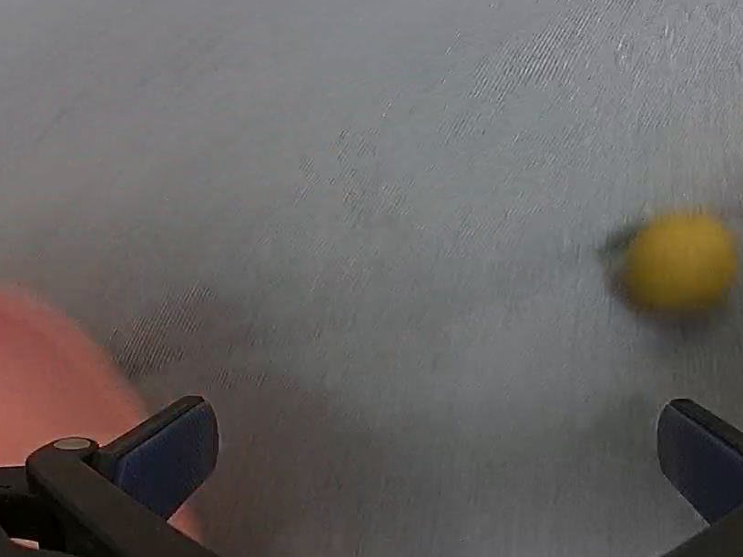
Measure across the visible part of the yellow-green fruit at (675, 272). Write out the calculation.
Real size ≈ 2.7 cm
Opposite edges: (675, 210), (675, 317)
Size in the image = 317 − 210 = 107 px
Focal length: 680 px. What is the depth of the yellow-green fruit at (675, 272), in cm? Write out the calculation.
Depth = focal length × real size / size in the image = 680 × 2.7 / 107 = 17.2 cm
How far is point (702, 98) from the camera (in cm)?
19.0
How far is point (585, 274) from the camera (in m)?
0.177
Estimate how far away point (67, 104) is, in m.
0.225
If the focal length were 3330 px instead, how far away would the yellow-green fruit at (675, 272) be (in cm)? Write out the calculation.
Depth = focal length × real size / size in the image = 3330 × 2.7 / 107 = 84.0 cm
